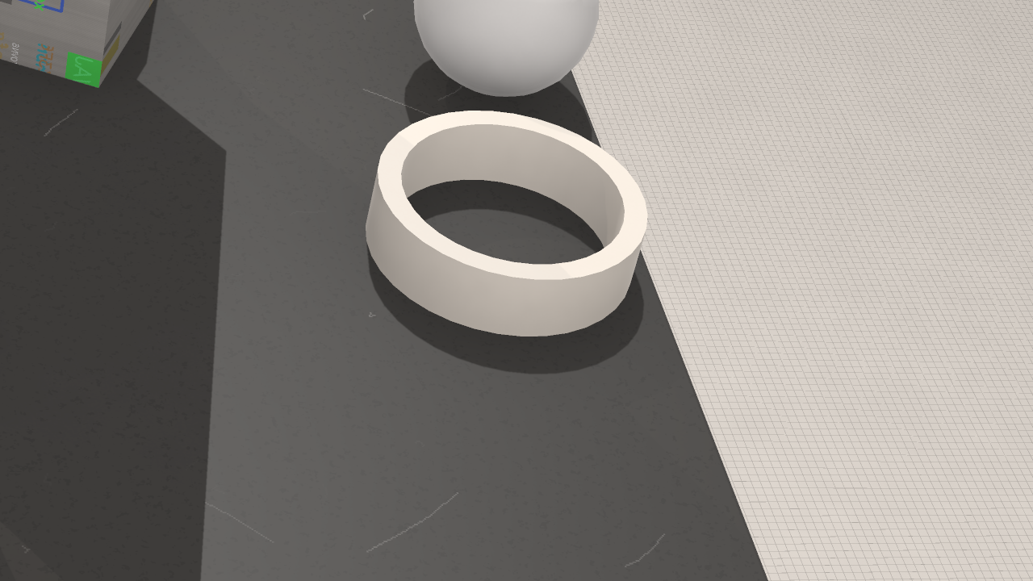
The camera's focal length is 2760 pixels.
- estimated depth of the roll of tape: 883 mm.
- width across the roll of tape: 90 mm.
